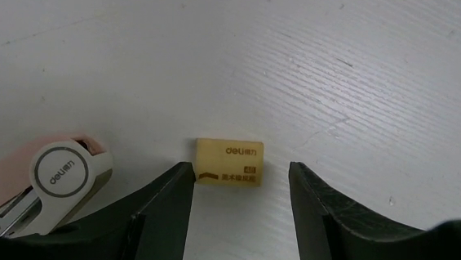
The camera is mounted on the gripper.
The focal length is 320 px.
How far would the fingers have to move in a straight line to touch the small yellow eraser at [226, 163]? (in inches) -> Around 0.3 in.
